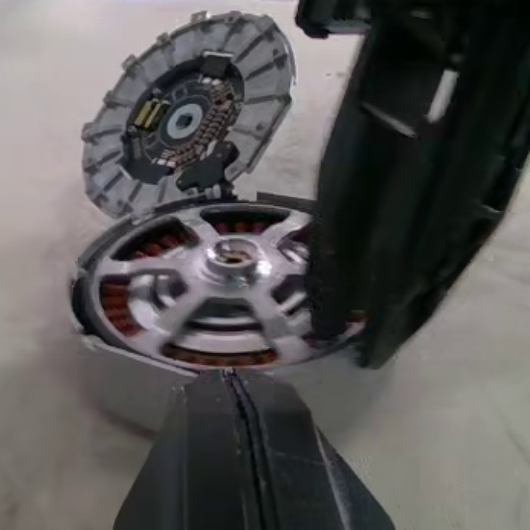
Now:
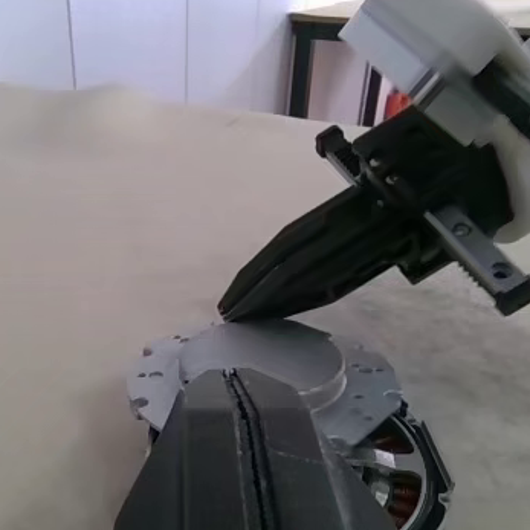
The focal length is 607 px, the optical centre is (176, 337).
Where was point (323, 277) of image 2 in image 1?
moved
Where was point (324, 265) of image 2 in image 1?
moved
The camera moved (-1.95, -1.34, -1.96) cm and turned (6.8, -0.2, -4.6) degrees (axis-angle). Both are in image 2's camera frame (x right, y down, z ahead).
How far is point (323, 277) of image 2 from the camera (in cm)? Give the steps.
In image 1: it moved, so can't triangulate
Estimated depth ≈ 20.9 cm
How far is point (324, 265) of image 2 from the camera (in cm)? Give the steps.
In image 1: it moved, so can't triangulate
Estimated depth ≈ 20.8 cm
